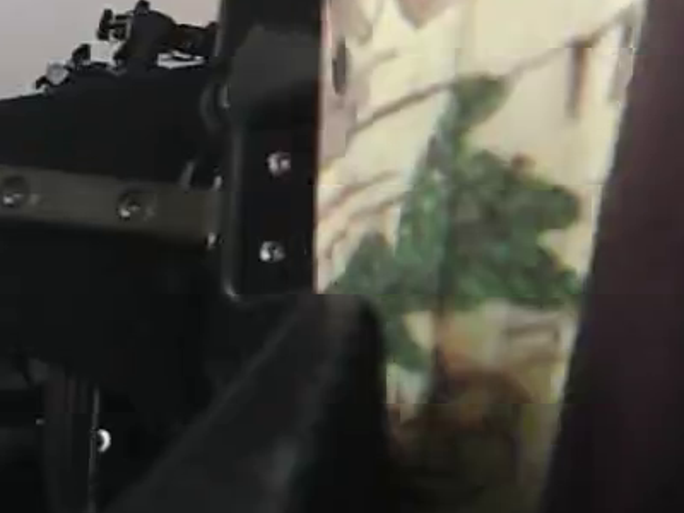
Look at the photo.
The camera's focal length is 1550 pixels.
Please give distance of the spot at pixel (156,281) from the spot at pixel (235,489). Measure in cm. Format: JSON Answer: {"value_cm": 13.5}
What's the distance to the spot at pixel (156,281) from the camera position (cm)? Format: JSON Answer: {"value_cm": 22.0}
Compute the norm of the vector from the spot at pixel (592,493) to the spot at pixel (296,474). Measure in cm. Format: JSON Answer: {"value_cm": 1.8}
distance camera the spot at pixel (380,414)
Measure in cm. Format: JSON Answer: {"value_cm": 10.3}
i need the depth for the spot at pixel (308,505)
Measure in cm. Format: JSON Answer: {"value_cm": 8.6}
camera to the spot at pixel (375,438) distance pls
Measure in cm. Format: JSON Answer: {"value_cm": 10.2}
